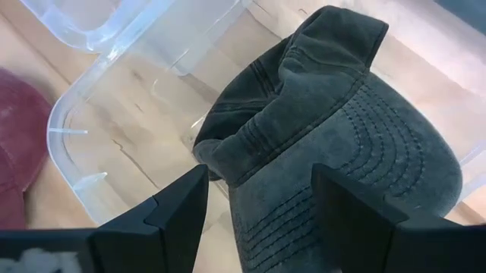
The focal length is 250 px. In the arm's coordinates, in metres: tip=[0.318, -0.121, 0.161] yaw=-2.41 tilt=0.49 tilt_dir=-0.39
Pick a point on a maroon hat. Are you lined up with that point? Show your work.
Maroon hat: pixel (24, 105)
Where the gripper would land: (286, 164)
Offset right in the picture ≈ -0.322 m
Offset up in the picture ≈ 0.071 m
Picture right, in the arm's axes = (cos(yaw), sin(yaw)) = (cos(-2.41), sin(-2.41)) = (-0.744, -0.668)
Picture up, in the arm's axes = (-sin(yaw), cos(yaw)) = (0.668, -0.744)
Move = offset right · picture right + offset up · picture up = -0.322 · (-0.744, -0.668) + 0.071 · (0.668, -0.744) = (0.287, 0.162) m
Goal = tip + move = (0.318, -0.121) + (0.287, 0.162) = (0.605, 0.041) m
Length of the move = √(0.287² + 0.162²) = 0.330 m
Lined up (within 0.02 m)? 0.330 ≥ 0.02, so no
